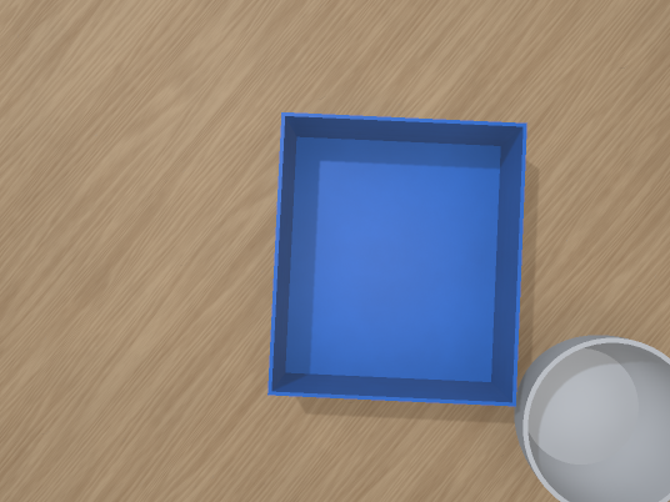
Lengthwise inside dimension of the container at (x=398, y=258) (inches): 7
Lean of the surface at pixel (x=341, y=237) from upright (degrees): 90
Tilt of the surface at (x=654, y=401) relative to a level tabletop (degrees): 67
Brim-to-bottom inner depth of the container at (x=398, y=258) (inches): 2
